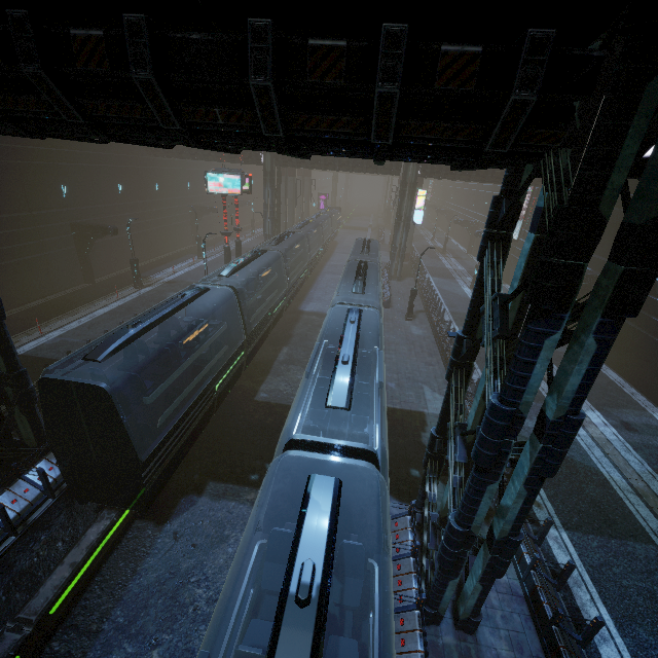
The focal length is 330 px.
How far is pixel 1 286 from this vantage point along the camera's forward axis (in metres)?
21.6

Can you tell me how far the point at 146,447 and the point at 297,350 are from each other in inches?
488

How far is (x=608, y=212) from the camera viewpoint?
3945mm

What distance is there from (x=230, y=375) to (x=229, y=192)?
52.3 feet

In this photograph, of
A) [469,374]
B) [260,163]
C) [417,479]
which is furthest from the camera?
[260,163]

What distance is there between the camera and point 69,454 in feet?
31.0

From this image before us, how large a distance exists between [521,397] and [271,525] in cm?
598

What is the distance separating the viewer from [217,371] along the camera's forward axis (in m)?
13.7

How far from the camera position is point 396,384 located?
17.5m

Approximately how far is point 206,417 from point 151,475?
11.9 feet

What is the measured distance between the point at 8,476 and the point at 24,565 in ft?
10.8

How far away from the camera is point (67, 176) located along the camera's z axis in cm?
2523

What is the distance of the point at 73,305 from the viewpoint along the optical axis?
23516 mm

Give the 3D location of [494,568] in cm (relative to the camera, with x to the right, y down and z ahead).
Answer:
(345, 500, 688)

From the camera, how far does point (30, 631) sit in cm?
777

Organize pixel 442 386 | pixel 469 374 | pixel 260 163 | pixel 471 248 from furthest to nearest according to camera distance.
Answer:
1. pixel 471 248
2. pixel 260 163
3. pixel 442 386
4. pixel 469 374

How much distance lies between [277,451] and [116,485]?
6.01 meters

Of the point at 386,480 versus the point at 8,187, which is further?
the point at 8,187

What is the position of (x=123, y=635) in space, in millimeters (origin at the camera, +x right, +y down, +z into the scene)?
(-5202, 7783, 8344)

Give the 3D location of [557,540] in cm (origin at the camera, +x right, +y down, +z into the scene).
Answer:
(717, 662, 1031)

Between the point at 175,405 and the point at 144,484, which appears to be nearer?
the point at 144,484

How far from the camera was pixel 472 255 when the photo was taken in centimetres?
5062

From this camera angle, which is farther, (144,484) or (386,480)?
(386,480)
